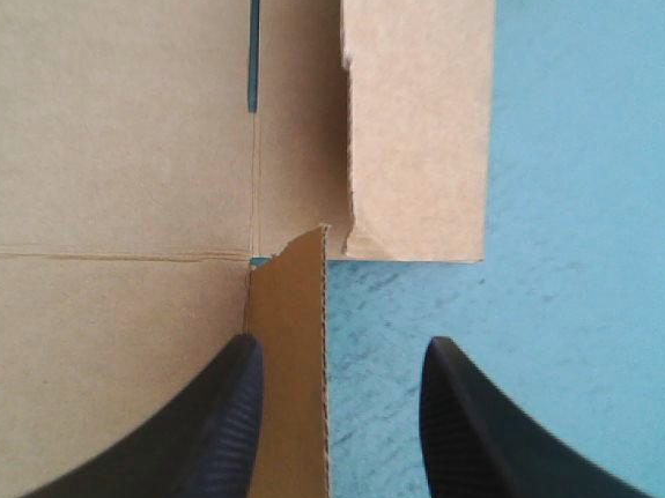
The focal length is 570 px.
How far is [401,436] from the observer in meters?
0.254

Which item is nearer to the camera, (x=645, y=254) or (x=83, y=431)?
(x=83, y=431)

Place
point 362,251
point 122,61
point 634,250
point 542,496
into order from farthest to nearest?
point 634,250 > point 122,61 > point 362,251 > point 542,496

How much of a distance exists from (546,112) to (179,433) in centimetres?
23.3

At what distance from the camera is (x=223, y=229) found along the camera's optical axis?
0.237m

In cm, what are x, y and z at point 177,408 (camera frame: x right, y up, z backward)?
(-2.4, -2.4, -8.9)

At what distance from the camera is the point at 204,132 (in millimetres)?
234

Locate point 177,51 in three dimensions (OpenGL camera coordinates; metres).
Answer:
(-0.063, 0.081, -0.231)

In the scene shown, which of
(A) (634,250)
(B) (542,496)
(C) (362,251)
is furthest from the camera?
(A) (634,250)

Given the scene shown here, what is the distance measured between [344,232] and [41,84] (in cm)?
13.3

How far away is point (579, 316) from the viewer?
268 millimetres

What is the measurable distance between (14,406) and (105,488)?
187 millimetres

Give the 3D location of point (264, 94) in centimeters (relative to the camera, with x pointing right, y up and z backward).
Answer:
(-2.9, 6.5, -23.8)

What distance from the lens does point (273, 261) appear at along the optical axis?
204mm

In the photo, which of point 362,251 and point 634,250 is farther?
point 634,250

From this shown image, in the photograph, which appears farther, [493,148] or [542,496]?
[493,148]

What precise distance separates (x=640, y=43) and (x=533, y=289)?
0.421 ft

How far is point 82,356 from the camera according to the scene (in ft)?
0.750

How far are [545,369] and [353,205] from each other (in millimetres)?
145

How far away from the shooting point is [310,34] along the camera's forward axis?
0.790ft

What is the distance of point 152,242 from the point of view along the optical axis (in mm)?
232

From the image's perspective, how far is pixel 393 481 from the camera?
25.4 centimetres

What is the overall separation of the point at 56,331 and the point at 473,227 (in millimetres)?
173
